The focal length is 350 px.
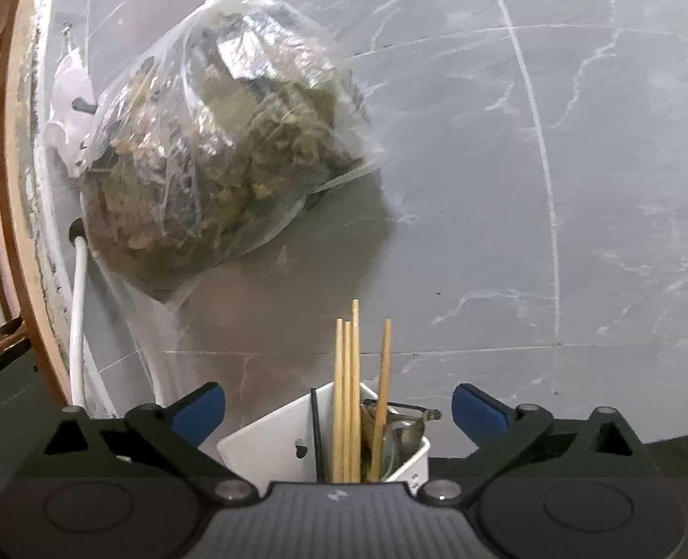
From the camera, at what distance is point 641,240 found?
9.54 inches

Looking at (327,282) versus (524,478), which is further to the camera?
(327,282)

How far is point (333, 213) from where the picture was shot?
1.151 feet

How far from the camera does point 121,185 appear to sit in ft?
0.762

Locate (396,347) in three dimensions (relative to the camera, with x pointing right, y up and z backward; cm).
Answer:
(5.4, -6.9, -36.0)

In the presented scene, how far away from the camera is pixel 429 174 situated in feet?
1.009

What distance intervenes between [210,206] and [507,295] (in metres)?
0.264

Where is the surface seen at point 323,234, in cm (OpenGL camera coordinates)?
(-2.0, 4.5, -36.0)

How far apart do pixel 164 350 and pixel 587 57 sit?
67.0cm

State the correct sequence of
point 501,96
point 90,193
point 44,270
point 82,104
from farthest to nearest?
point 44,270 → point 82,104 → point 501,96 → point 90,193

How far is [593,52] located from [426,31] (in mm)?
166

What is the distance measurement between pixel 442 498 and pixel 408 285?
0.967 feet

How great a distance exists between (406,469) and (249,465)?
0.103m

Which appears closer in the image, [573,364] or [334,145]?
[334,145]

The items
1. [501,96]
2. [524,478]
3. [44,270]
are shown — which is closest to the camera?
[524,478]

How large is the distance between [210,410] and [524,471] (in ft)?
0.310

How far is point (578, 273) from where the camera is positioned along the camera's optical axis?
0.275 meters

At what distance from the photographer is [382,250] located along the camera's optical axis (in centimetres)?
34.2

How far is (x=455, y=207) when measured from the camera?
0.306 m

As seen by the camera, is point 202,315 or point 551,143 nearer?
point 551,143

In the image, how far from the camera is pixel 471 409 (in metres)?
0.105

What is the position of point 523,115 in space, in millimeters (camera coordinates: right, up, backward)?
(157, 145, -263)

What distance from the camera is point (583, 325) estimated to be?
0.925ft
